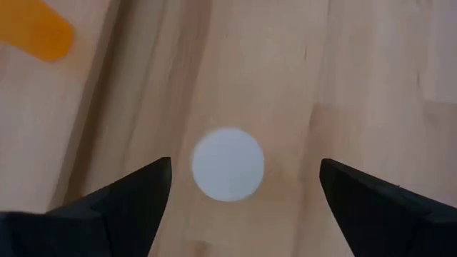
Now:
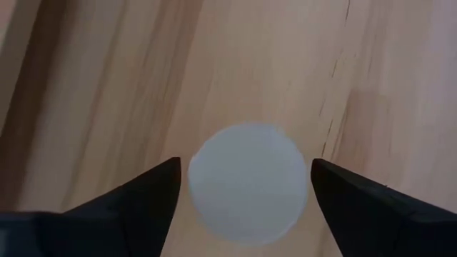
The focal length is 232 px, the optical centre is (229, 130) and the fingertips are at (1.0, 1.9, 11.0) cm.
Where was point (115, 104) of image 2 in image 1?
[147, 123]
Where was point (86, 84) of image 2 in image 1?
[127, 111]
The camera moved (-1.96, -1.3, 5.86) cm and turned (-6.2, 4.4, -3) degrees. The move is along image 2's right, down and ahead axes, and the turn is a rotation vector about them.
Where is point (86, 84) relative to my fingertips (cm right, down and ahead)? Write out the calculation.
In image 1: (127, 111)
Lens distortion: small
Without the rotation = (127, 111) rotated by (6.2, -4.4, 3) degrees = (105, 78)
Parallax in x = 105 − 86 = 19 px
Pixels from centre = 105 − 229 = -124 px
Depth = (focal length × move right − pixels from centre × move ahead) / parallax = (232 × (-1.96) − (-124) × 5.86) / 19 = (-454.72 − (-726.64)) / 19 = 271.92 / 19 = 14.3 cm
Right of the camera ≈ -9.0 cm
Down from the camera ≈ -2.9 cm
Offset = (right, down, depth) − fingertips = (-9.0, -2.9, 14.3) − (1.0, 1.9, 11.0) = (-10.0, -4.8, 3.3) cm
Between the fingers? no
